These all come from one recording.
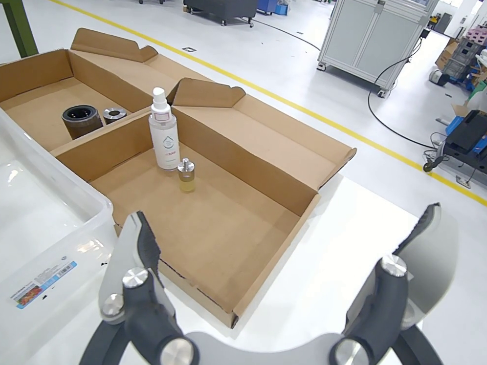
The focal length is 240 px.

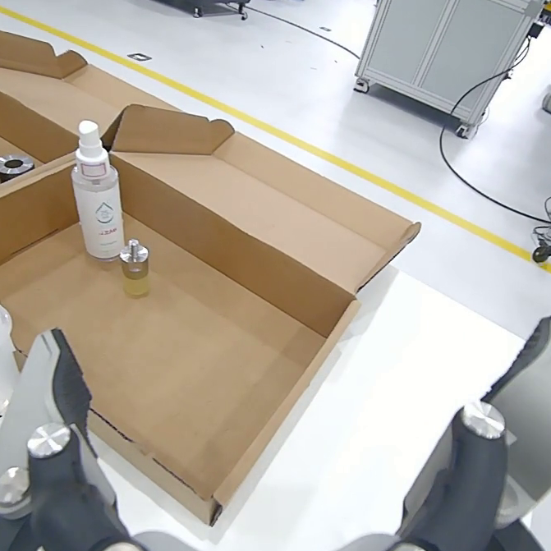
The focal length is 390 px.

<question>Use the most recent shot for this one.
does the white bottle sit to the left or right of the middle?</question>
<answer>Left</answer>
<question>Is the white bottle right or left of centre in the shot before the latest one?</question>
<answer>Left</answer>
